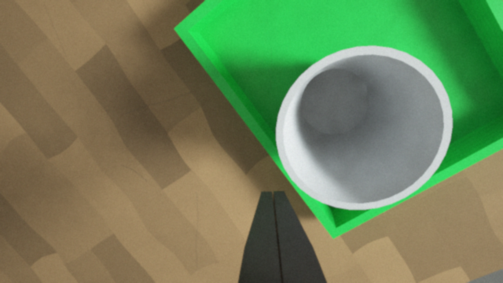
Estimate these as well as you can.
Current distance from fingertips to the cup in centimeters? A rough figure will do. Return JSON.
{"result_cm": 8}
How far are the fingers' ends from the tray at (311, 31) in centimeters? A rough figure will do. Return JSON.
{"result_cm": 11}
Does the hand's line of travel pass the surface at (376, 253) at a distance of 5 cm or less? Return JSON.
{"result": false}
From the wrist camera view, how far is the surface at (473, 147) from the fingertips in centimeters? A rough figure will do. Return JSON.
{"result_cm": 13}
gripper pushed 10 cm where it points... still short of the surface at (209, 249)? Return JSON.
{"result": false}
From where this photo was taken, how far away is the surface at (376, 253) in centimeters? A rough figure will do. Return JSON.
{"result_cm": 23}
